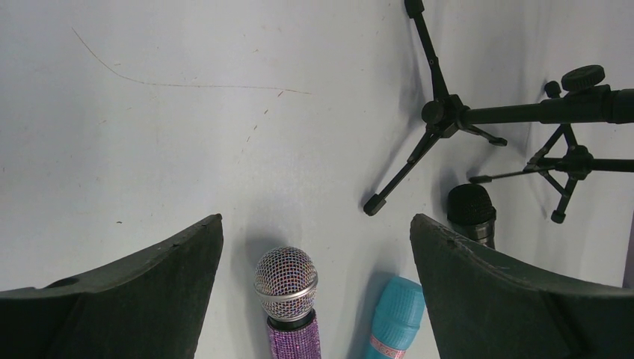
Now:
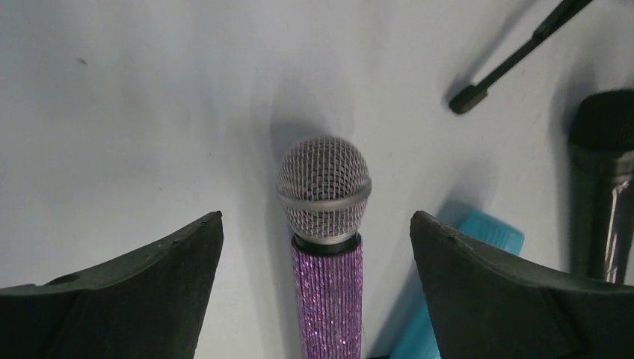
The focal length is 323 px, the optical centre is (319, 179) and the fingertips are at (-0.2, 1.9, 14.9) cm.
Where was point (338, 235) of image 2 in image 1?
[300, 313]
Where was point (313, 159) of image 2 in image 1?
[278, 266]
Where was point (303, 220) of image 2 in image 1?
[275, 307]
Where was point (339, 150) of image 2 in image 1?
[294, 257]
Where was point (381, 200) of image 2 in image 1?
[326, 280]
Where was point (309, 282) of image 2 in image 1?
[283, 350]
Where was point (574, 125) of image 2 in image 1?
[448, 206]
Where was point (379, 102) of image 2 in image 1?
[317, 215]
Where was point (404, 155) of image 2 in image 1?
[338, 246]
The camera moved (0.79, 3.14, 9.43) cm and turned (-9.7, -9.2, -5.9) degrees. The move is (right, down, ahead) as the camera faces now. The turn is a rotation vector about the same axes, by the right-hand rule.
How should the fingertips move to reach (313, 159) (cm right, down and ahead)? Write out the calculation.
In image 1: (278, 266)
Lens distortion: small
With the camera's turn undone = (278, 266) rotated by (9.7, 9.2, 5.9) degrees = (325, 207)
Disparity in y = 207 - 159 = 48 px
Pixels from centre = 207 - 179 = 28 px
Depth = (focal length * move down - pixels from centre * move ahead) / disparity = (323 * 3.14 - 28 * 9.43) / 48 = (1014.22 - 264.04) / 48 = 750.18 / 48 = 15.6 cm
Right of the camera = (x - centre x) * depth / focal length = (313 - 319) * 15.6 / 323 = -0.3 cm
Down from the camera = (y - centre y) * depth / focal length = (159 - 179) * 15.6 / 323 = -1.0 cm
From the fingertips = (right, down, depth) - fingertips = (-0.3, -1.0, 15.6) - (-0.2, 1.9, 14.9) = (-0.1, -2.9, 0.7) cm
Would the fingertips close on that exact spot? no
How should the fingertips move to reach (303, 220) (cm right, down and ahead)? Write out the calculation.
In image 1: (275, 307)
Lens distortion: small
With the camera's turn undone = (275, 307) rotated by (9.7, 9.2, 5.9) degrees = (319, 244)
Disparity in y = 244 - 220 = 24 px
Pixels from centre = 244 - 179 = 65 px
Depth = (focal length * move down - pixels from centre * move ahead) / disparity = (323 * 3.14 - 65 * 9.43) / 24 = (1014.22 - 612.95) / 24 = 401.27 / 24 = 16.7 cm
Right of the camera = (x - centre x) * depth / focal length = (303 - 319) * 16.7 / 323 = -0.8 cm
Down from the camera = (y - centre y) * depth / focal length = (220 - 179) * 16.7 / 323 = 2.1 cm
From the fingertips = (right, down, depth) - fingertips = (-0.8, 2.1, 16.7) - (-0.2, 1.9, 14.9) = (-0.6, 0.2, 1.8) cm
Would the fingertips close on that exact spot? maybe
